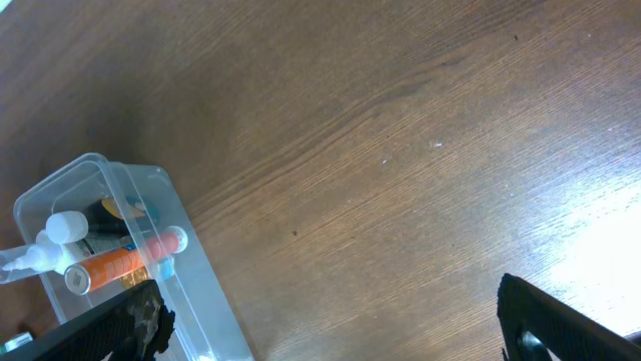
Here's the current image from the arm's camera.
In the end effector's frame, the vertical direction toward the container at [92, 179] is down.
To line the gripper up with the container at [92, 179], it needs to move 10 inches to the left.
